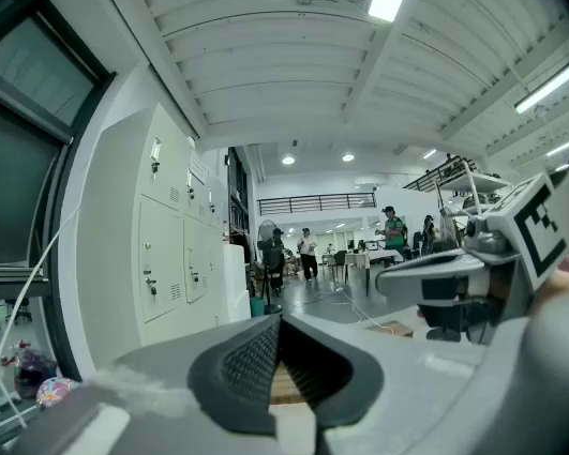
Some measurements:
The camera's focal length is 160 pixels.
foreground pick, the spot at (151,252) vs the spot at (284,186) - the spot at (151,252)
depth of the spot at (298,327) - 0.09 m
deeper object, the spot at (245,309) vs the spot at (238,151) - the spot at (238,151)
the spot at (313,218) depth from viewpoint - 5.48 m
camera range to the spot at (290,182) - 5.71 m
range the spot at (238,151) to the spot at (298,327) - 5.81 m
